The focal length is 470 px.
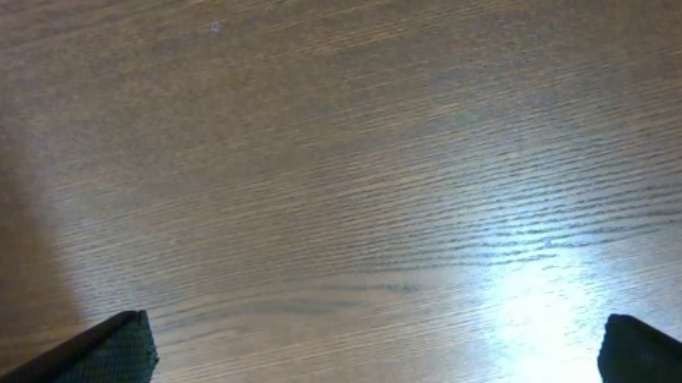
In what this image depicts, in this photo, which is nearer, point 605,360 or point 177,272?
point 605,360

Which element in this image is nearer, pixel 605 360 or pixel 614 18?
pixel 605 360

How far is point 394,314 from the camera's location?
26.4 cm

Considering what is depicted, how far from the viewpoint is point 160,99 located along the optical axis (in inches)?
8.69

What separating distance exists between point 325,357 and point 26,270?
165 millimetres

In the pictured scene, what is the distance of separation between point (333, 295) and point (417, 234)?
5.7 centimetres

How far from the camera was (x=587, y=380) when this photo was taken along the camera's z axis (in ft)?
0.922

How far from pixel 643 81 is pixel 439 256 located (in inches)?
5.22

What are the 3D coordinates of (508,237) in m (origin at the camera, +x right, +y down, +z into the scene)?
(0.089, 0.024, 0.245)

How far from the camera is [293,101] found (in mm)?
220

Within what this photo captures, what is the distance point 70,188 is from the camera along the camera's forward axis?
0.239 meters

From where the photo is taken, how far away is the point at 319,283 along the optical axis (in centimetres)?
25.8

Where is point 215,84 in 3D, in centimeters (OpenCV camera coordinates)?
(-5.8, -4.9, 21.8)

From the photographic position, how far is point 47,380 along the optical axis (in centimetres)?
7.1

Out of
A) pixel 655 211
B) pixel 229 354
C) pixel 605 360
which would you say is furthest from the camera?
pixel 229 354

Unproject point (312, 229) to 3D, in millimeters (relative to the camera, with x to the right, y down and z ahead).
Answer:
(-15, 19, 245)

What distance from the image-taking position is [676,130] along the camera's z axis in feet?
0.725

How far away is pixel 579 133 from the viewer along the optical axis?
223 millimetres

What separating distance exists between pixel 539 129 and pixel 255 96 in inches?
5.41

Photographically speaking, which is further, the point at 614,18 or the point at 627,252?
the point at 627,252

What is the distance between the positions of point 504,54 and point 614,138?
2.85 inches

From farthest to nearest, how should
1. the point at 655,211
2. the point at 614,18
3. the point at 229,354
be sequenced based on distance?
the point at 229,354
the point at 655,211
the point at 614,18
